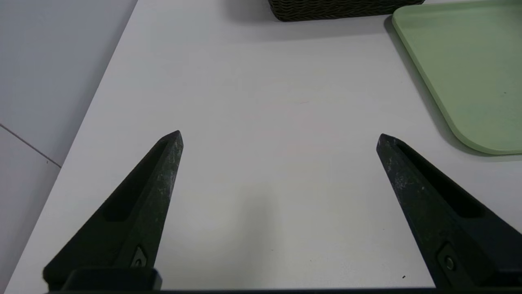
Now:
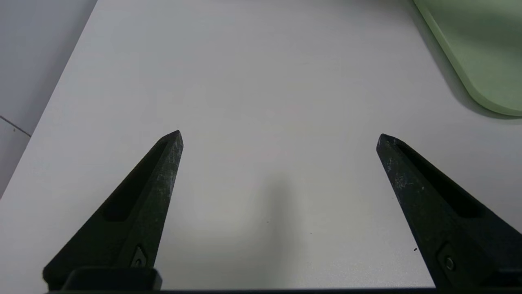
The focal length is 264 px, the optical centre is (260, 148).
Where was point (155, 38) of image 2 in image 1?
[171, 76]
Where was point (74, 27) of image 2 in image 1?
[98, 65]
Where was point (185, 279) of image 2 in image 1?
out of view
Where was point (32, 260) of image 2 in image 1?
hidden
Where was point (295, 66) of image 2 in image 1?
[296, 104]
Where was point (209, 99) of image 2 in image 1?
[220, 134]
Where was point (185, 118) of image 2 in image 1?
[199, 151]
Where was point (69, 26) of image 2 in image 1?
[95, 64]
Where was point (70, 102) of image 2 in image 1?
[95, 135]
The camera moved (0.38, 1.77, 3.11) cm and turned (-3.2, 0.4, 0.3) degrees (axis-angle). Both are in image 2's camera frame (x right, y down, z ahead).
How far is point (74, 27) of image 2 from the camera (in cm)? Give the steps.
In image 1: (98, 65)
Lens distortion: small
With the camera's turn undone = (98, 65) rotated by (3.2, -0.4, -0.3) degrees = (92, 49)
Disparity in y = 49 - 27 = 22 px
Pixels from centre = 49 - 148 = -99 px
Depth = (focal length · move down - pixels from centre · move ahead) / disparity = (264 · 1.77 - (-99) · 3.11) / 22 = (467.28 - (-307.89)) / 22 = 775.17 / 22 = 35.2 cm
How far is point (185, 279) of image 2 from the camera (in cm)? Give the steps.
In image 1: out of view, so can't triangulate
Depth ≈ 18.4 cm
